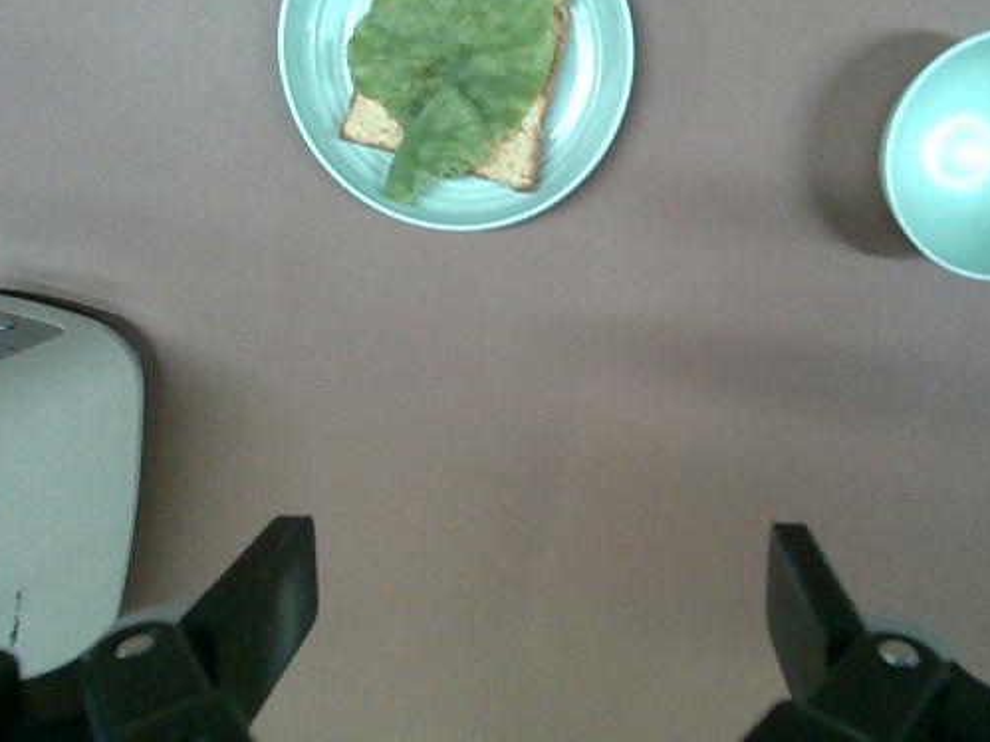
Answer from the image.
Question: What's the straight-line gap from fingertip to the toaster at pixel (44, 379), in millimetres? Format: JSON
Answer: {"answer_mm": 367}

